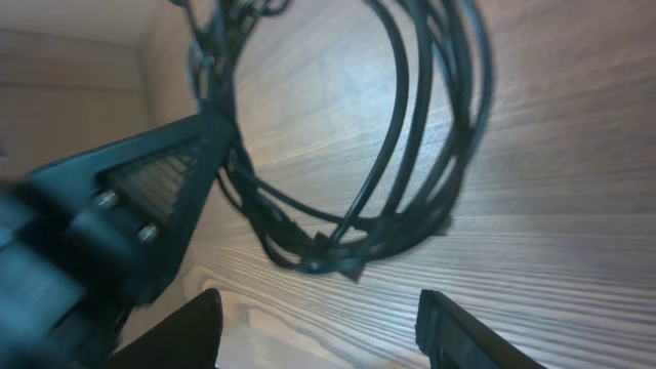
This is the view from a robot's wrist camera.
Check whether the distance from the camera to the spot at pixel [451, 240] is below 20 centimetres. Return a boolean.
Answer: false
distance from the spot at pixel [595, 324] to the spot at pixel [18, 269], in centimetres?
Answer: It's about 30.8 centimetres.
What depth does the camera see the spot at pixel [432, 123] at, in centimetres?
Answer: 28.3 centimetres or so.
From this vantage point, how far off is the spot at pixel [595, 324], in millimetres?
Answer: Maybe 220 millimetres.
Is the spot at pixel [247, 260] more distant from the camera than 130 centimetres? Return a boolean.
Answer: false
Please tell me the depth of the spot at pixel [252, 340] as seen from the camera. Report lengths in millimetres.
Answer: It's roughly 597 millimetres from the lens.
